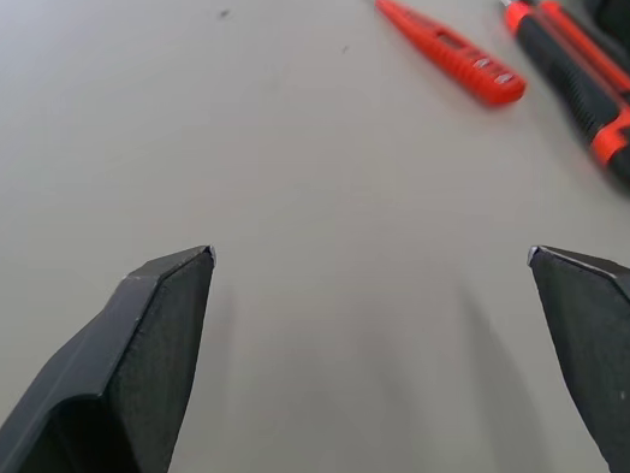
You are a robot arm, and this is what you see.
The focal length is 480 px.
(1) Guess how far the spot at column 155, row 389 is from the lens.
A: 7.1 centimeters
B: 1.1 centimeters
C: 3.9 centimeters
D: 2.1 centimeters
Solution: A
(2) Please tell me the depth of the spot at column 225, row 13 as seen from the camera.
A: 23.2 centimeters
B: 12.4 centimeters
Solution: A
(3) Depth to the spot at column 143, row 302, please.
A: 7.1 centimeters
B: 5.0 centimeters
Solution: A
(4) I want to know how far the spot at column 182, row 367 is from the spot at column 225, row 13.
A: 5.6 centimeters
B: 13.1 centimeters
C: 8.6 centimeters
D: 20.0 centimeters
Solution: D
(5) What is the distance between the camera and the spot at column 510, row 29?
A: 16.8 centimeters
B: 11.9 centimeters
C: 8.4 centimeters
D: 23.8 centimeters
Solution: D
(6) Depth estimate for the spot at column 497, row 34, please.
A: 44.2 centimeters
B: 23.6 centimeters
Solution: B
(7) depth of the spot at column 96, row 426
A: 1.5 centimeters
B: 6.0 centimeters
C: 3.0 centimeters
Solution: B
